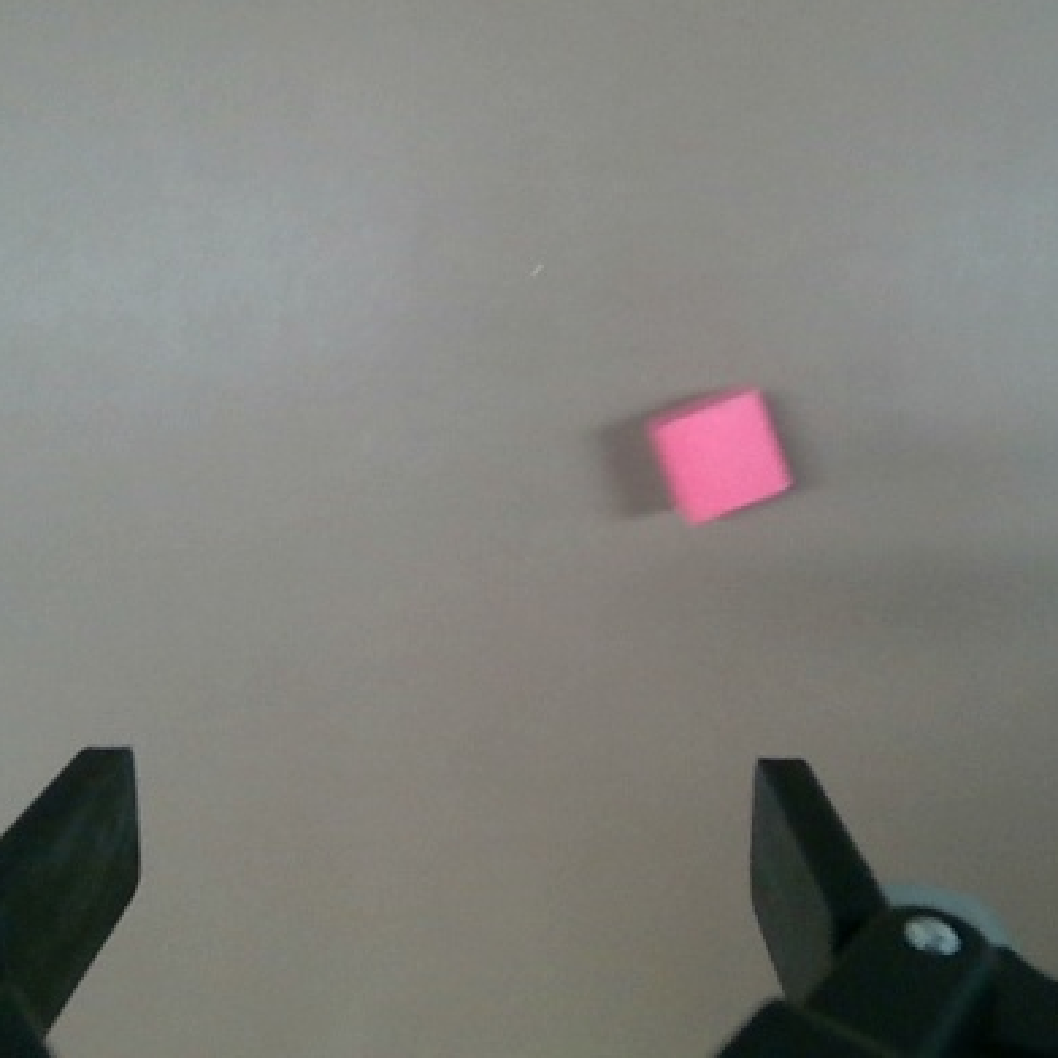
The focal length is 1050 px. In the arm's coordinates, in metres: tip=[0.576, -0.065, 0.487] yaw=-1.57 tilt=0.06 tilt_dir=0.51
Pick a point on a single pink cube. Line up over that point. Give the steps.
Single pink cube: pixel (723, 453)
Spot straight below the gripper: (521, 495)
Gap right in the picture ≈ 0.116 m
Gap up in the picture ≈ 0.028 m
Picture right, in the arm's axes = (cos(yaw), sin(yaw)) = (cos(-1.57), sin(-1.57)) = (0.001, -1.000)
Picture up, in the arm's axes = (-sin(yaw), cos(yaw)) = (1.000, 0.001)
Move = gap right × picture right + gap up × picture up = 0.116 × (0.001, -1.000) + 0.028 × (1.000, 0.001) = (0.028, -0.116) m
Target = tip + move = (0.576, -0.065) + (0.028, -0.116) = (0.604, -0.181) m
Distance to move = √(0.028² + (-0.116)²) = 0.119 m
Lined up to begin with (within 0.02 m)? 0.119 ≥ 0.02, so no
